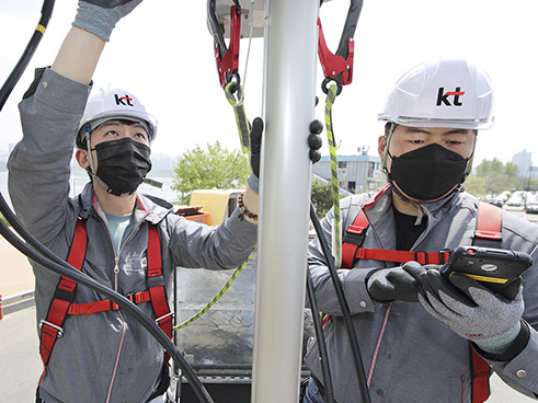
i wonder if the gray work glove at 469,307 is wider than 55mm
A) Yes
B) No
A)
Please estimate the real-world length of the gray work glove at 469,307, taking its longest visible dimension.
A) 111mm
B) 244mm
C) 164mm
B)
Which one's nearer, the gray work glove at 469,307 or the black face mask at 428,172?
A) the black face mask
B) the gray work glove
B)
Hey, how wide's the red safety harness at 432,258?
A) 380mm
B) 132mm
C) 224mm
A)
